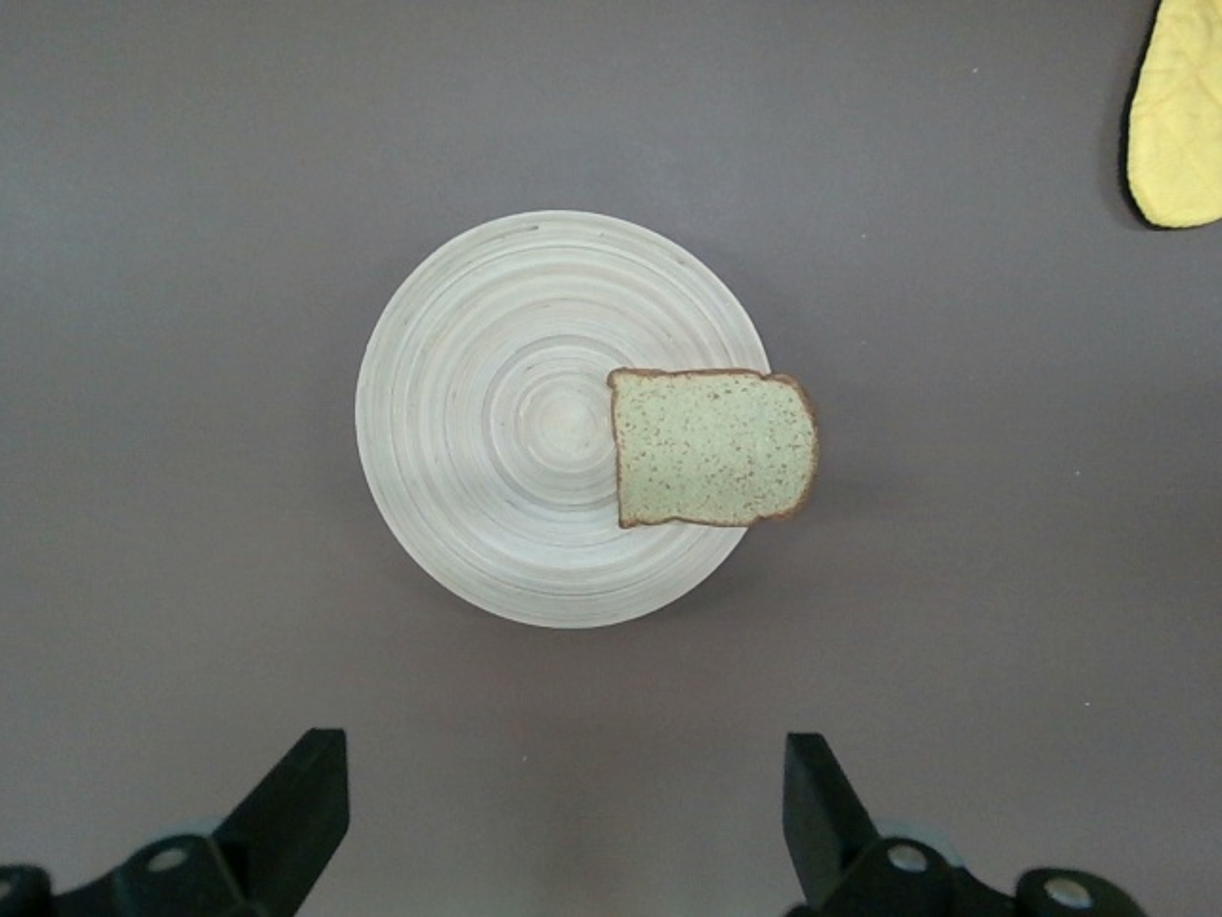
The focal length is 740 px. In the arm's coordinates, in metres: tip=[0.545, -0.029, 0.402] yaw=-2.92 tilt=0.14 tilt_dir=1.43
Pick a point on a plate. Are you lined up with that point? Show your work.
Plate: at (495, 421)
Going straight down, the gripper lands at: (628, 438)
Error right in the image ≈ -0.099 m
Error up in the image ≈ 0.010 m
Image right, in the arm's axes = (cos(yaw), sin(yaw)) = (cos(-2.92), sin(-2.92)) = (-0.976, -0.220)
Image up, in the arm's axes = (-sin(yaw), cos(yaw)) = (0.220, -0.976)
Move = error right × image right + error up × image up = -0.099 × (-0.976, -0.220) + 0.010 × (0.220, -0.976) = (0.099, 0.012) m
Goal = tip + move = (0.545, -0.029) + (0.099, 0.012) = (0.644, -0.017) m
Distance to move = √(0.099² + 0.012²) = 0.100 m
Lined up (within 0.02 m)? 0.100 ≥ 0.02, so no
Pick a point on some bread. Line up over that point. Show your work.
Bread: at (715, 447)
Going straight down, the gripper lands at: (628, 438)
Error right in the image ≈ 0.060 m
Error up in the image ≈ -0.004 m
Image right, in the arm's axes = (cos(yaw), sin(yaw)) = (cos(-2.92), sin(-2.92)) = (-0.976, -0.220)
Image up, in the arm's axes = (-sin(yaw), cos(yaw)) = (0.220, -0.976)
Move = error right × image right + error up × image up = 0.060 × (-0.976, -0.220) + (-0.004) × (0.220, -0.976) = (-0.059, -0.009) m
Goal = tip + move = (0.545, -0.029) + (-0.059, -0.009) = (0.486, -0.038) m
Distance to move = √((-0.059)² + (-0.009)²) = 0.060 m
Lined up before the move (within 0.02 m)? 0.060 ≥ 0.02, so no
